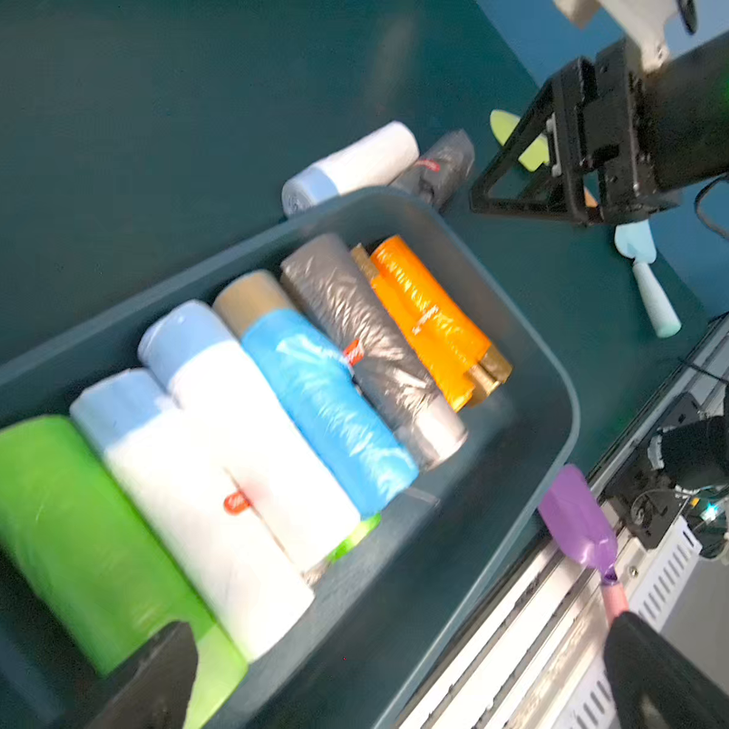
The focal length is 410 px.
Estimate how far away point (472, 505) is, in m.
0.321
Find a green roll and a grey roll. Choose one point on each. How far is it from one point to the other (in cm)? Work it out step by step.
Green roll: at (75, 541), depth ≈ 17.2 cm
Grey roll: at (443, 167), depth ≈ 40.1 cm
Offset in the image plane ≈ 32.1 cm
Depth offset = 40.1 − 17.2 = 22.9 cm
Straight-line distance = √(offset in the image plane² + depth offset²) = √(32.1² + 22.9²) = 39.4 cm
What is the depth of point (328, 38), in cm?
45.8
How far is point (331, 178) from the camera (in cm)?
34.4
